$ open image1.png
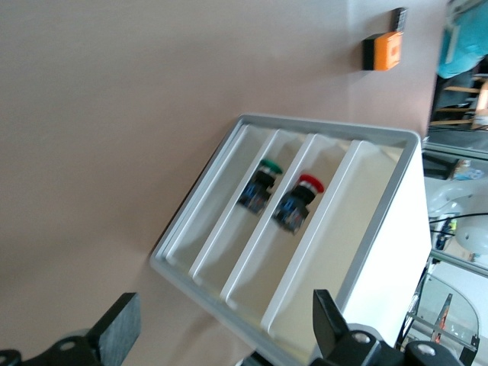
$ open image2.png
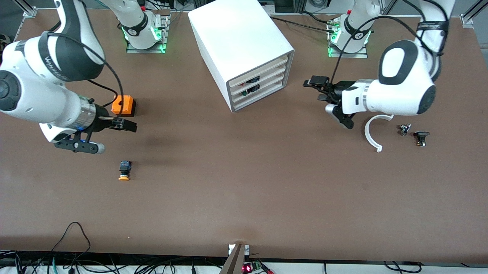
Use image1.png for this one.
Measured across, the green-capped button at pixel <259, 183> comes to 1.2 inches.
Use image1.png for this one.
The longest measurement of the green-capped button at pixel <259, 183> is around 3.0 inches.
